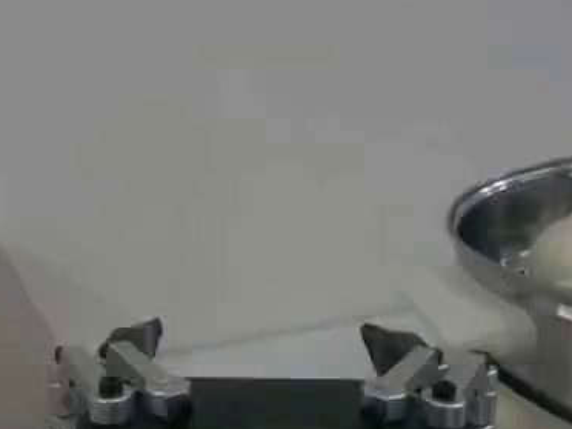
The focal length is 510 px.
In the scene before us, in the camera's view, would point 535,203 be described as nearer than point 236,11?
Yes

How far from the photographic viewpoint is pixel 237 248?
2.141 ft

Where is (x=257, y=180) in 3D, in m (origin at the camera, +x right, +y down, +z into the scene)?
(-0.037, -0.042, 0.629)

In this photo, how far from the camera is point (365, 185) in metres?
0.642

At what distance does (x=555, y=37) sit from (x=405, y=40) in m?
0.171

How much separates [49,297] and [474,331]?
55.9cm

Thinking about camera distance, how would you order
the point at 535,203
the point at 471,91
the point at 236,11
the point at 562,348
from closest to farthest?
the point at 562,348, the point at 535,203, the point at 236,11, the point at 471,91

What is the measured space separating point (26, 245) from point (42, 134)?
0.482ft

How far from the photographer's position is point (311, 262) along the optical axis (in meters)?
0.667

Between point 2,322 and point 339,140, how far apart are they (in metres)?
0.507

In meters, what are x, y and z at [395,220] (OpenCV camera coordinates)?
(0.137, 0.007, 0.659)

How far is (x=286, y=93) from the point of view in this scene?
0.602 m

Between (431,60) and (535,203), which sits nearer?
(535,203)

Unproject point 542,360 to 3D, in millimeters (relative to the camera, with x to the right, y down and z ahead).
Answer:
(130, 75, 274)

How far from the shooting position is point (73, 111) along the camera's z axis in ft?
1.915

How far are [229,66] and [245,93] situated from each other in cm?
3.5

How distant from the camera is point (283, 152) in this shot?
62.2 centimetres

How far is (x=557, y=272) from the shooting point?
385 millimetres

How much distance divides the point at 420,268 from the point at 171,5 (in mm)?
448

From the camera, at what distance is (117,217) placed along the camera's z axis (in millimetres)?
627

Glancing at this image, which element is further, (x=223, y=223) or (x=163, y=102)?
(x=223, y=223)

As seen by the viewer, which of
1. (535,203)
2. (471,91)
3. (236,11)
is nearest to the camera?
(535,203)

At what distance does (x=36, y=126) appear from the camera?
1.915 feet
